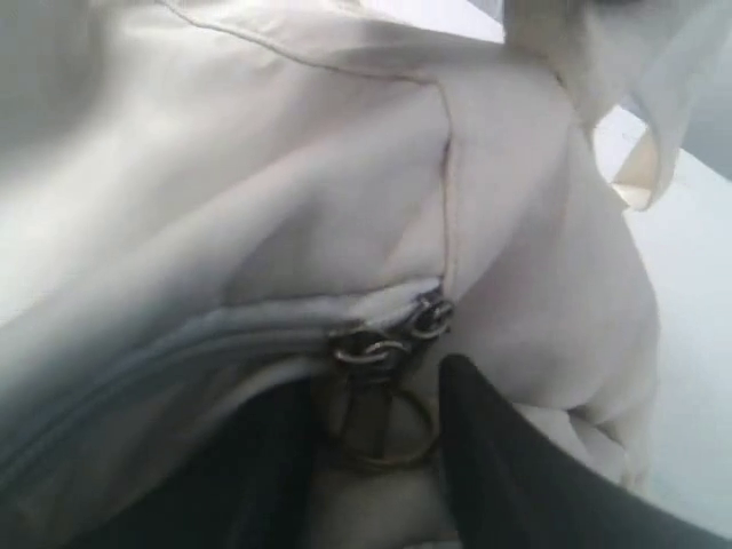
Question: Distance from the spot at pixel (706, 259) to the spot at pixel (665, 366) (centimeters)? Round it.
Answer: approximately 10 cm

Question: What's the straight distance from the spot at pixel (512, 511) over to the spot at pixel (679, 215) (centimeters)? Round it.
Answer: approximately 41 cm

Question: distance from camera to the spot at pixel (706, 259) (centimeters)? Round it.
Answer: approximately 39 cm

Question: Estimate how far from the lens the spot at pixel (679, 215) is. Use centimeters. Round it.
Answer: approximately 41 cm

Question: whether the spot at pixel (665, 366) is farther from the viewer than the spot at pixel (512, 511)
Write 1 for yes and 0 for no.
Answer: 1

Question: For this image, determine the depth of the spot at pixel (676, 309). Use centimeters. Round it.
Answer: approximately 37 cm

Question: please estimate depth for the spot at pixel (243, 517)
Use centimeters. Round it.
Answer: approximately 6 cm

